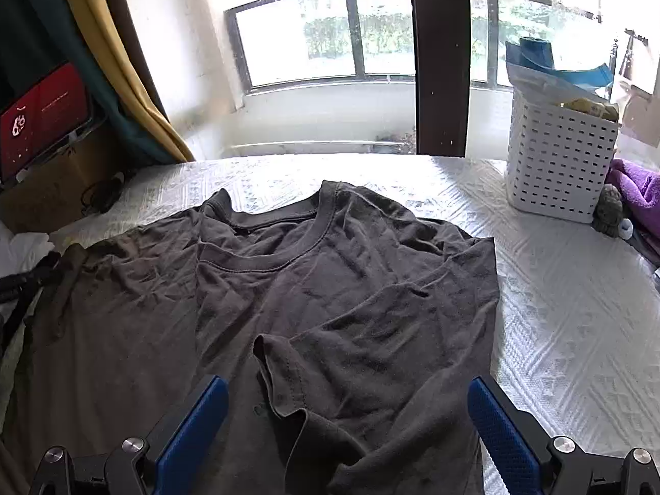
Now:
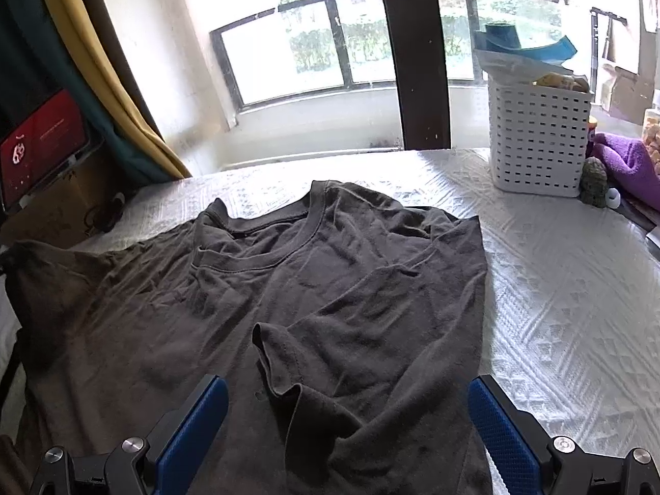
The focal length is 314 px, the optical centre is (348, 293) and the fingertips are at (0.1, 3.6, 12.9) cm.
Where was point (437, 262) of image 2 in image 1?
[449, 284]
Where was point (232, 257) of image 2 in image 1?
[234, 254]
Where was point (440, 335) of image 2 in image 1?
[448, 364]
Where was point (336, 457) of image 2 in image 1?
[337, 483]
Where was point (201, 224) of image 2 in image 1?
[203, 215]
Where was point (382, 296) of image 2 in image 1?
[391, 316]
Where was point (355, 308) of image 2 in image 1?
[362, 327]
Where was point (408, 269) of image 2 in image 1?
[419, 289]
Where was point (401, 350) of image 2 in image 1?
[407, 375]
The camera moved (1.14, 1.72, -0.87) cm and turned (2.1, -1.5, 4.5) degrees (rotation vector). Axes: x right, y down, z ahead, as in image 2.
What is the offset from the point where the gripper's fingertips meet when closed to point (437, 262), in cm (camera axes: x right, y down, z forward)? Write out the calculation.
Same point in image 1: (449, 284)
Lens distortion: small
Without the rotation = (449, 284) rotated by (-2.1, 1.5, -4.5) degrees = (457, 287)
Shift in y = 287 − 262 = 25 px
Pixels from centre = 287 − 293 = -6 px
Depth = (focal length × move down − pixels from centre × move ahead) / shift = (314 × 1.72 − (-6) × (-0.87)) / 25 = (540.08 − 5.22) / 25 = 534.86 / 25 = 21.4 cm
Right of the camera ≈ 6.3 cm
Down from the camera ≈ -2.2 cm
Offset = (right, down, depth) − fingertips = (6.3, -2.2, 21.4) − (0.1, 3.6, 12.9) = (6.2, -5.8, 8.5) cm
Between the fingers? no
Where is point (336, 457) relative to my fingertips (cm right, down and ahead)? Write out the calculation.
Same point in image 1: (337, 483)
Lens distortion: too large to triangulate
Estimated depth ≈ 13.9 cm
Right of the camera ≈ -0.6 cm
Down from the camera ≈ 8.0 cm
Offset = (right, down, depth) − fingertips = (-0.6, 8.0, 13.9) − (0.1, 3.6, 12.9) = (-0.7, 4.4, 1.0) cm
Between the fingers? no
